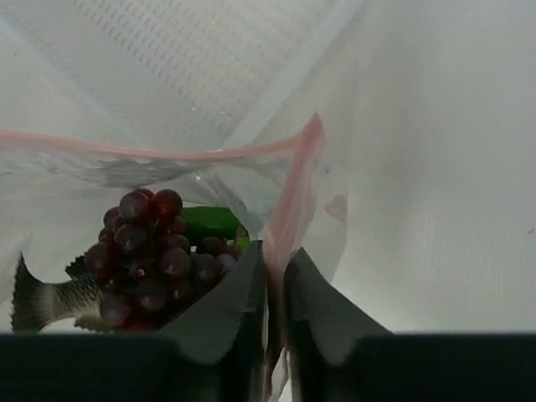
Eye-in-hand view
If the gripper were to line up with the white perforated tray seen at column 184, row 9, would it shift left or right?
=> Left
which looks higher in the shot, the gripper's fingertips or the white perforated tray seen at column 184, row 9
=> The white perforated tray seen at column 184, row 9
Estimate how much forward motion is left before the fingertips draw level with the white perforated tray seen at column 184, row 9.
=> 374 mm
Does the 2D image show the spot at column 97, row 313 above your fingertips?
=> No
